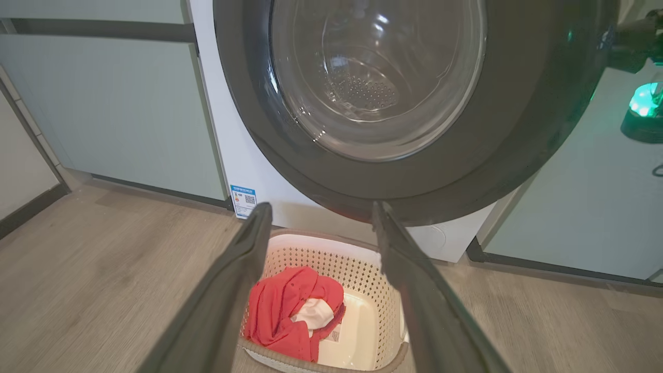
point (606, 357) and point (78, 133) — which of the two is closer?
point (606, 357)

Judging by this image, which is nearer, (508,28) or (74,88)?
(508,28)

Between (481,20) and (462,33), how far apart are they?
27 millimetres

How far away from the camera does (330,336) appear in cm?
49.6

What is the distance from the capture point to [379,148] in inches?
18.38

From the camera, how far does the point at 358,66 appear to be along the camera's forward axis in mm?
423

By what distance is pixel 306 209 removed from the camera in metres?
0.625

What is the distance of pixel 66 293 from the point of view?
0.537m

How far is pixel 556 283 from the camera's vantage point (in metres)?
0.638

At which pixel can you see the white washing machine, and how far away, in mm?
[243, 150], 557 mm

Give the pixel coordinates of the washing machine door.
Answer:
(518, 129)

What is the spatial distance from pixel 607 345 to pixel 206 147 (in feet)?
3.256

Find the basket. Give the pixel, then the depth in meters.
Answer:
[320, 257], 0.543 meters

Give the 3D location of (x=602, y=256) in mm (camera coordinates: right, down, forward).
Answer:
(604, 172, 537)

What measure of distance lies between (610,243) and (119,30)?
1066 millimetres

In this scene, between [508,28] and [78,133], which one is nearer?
[508,28]

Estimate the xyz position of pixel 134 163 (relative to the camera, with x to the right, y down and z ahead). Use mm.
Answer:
(-523, -43, 669)

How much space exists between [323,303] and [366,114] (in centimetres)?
34.9

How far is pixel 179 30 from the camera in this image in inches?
17.00

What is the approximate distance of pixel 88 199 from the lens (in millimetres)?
778
